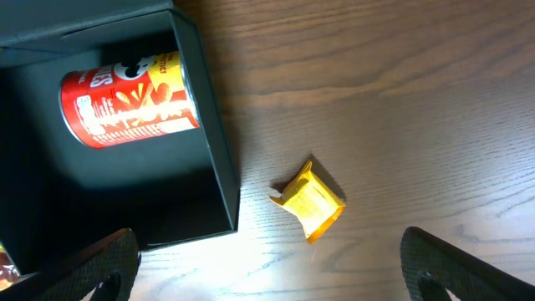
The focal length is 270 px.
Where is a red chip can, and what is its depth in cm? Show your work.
Position in the image: (127, 103)
Endpoints: (62, 114), (187, 88)
Apparent size = √((187 - 62)² + (114 - 88)²) = 128 px
Actual size ≈ 9.9 cm
Distance from the camera = focal length · actual size / apparent size = 270 · 9.9 / 128 = 20.9 cm
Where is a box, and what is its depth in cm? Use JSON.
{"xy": [155, 185], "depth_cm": 30.1}
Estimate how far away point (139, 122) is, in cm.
21.3
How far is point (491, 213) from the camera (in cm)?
34.1
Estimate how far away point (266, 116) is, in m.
0.287
